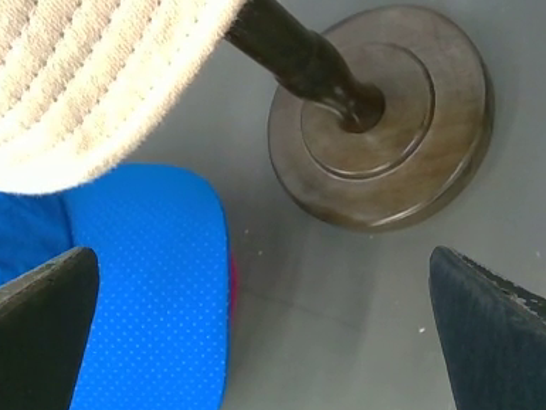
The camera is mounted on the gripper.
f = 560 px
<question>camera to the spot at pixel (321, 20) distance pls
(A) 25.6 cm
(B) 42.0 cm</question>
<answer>B</answer>
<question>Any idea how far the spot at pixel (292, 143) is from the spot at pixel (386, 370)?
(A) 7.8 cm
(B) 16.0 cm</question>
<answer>B</answer>
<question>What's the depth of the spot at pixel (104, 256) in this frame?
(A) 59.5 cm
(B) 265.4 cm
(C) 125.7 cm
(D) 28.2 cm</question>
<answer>D</answer>
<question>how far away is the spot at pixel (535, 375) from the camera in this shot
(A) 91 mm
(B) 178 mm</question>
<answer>A</answer>
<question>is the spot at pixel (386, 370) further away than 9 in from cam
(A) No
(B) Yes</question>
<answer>B</answer>
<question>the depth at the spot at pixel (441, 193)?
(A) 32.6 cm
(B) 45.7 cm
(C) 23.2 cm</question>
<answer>A</answer>
